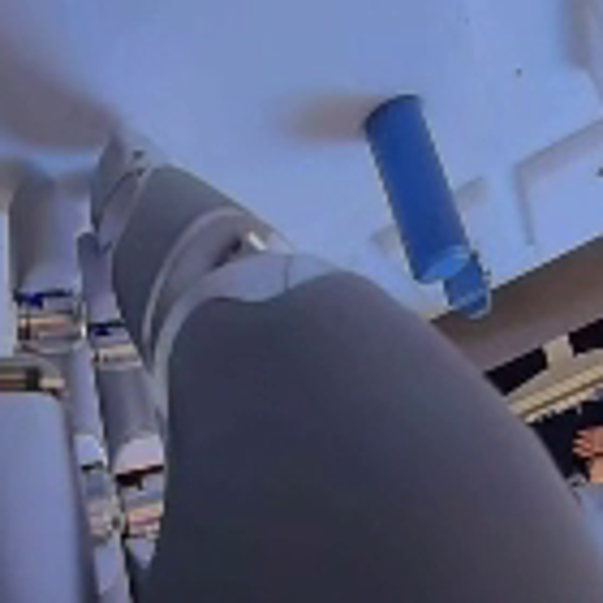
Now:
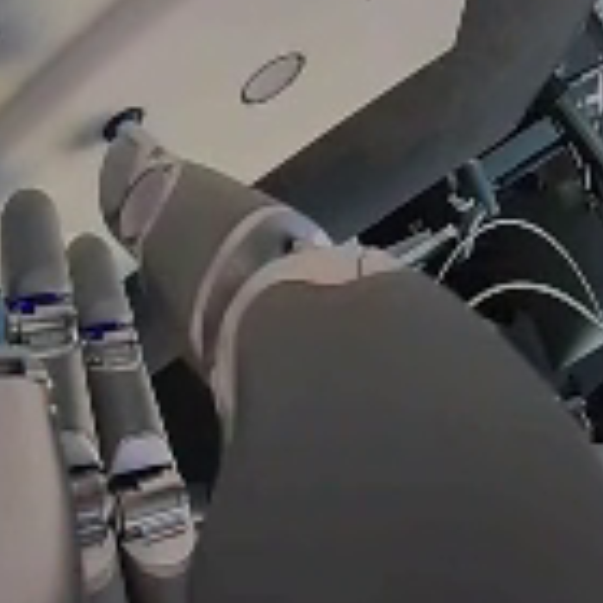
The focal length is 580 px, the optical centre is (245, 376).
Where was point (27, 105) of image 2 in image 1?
[583, 145]
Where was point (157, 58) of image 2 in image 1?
out of view
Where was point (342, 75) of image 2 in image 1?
out of view
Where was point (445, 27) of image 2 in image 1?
out of view
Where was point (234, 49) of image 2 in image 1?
out of view
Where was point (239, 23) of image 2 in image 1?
out of view
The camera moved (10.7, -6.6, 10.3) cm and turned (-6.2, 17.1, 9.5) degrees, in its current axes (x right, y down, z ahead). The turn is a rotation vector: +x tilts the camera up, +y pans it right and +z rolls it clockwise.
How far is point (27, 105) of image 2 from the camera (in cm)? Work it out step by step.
In image 1: (583, 145)
Lens distortion: too large to triangulate
Depth: about 12.3 cm
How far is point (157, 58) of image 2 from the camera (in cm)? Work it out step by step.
In image 1: out of view, so can't triangulate
Depth: about 12.8 cm
